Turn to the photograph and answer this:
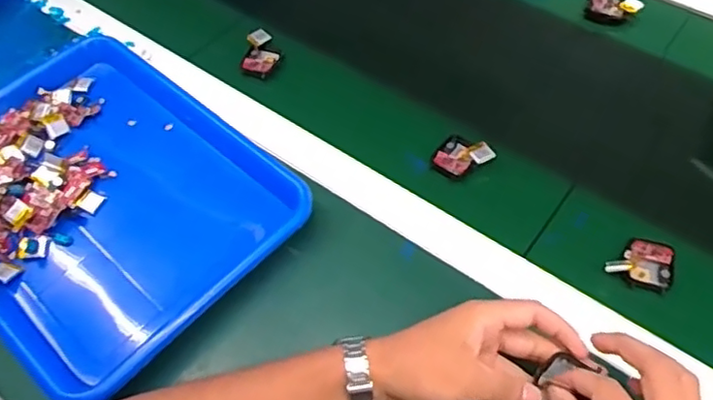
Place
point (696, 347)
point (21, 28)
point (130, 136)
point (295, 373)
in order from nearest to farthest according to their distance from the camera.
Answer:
point (295, 373) < point (696, 347) < point (130, 136) < point (21, 28)

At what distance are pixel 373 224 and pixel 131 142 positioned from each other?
0.25 metres

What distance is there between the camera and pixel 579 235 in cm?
51.9

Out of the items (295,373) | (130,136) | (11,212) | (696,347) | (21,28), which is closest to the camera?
(295,373)

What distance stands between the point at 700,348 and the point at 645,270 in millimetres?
68

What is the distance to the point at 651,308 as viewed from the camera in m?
0.49

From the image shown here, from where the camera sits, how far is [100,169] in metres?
0.56

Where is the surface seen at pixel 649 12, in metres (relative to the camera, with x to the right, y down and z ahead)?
(0.320, -0.206, 0.671)

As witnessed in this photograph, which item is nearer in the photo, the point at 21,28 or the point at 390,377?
the point at 390,377

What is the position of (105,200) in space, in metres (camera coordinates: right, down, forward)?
(-0.225, 0.000, 0.545)

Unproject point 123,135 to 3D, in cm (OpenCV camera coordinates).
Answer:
(-22.5, -6.3, 58.9)

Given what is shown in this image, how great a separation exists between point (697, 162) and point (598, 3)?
0.47 metres

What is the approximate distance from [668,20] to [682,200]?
565 mm

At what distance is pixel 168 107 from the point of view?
619mm

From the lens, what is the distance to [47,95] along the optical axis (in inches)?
23.66

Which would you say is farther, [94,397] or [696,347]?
[696,347]

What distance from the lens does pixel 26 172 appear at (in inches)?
21.61

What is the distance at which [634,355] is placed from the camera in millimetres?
386

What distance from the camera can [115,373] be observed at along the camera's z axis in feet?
1.42

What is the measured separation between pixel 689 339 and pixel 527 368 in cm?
14.2

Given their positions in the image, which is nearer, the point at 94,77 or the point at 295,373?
the point at 295,373

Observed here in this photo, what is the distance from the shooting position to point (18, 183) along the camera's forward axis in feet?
1.78

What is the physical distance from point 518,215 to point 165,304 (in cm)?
30.8
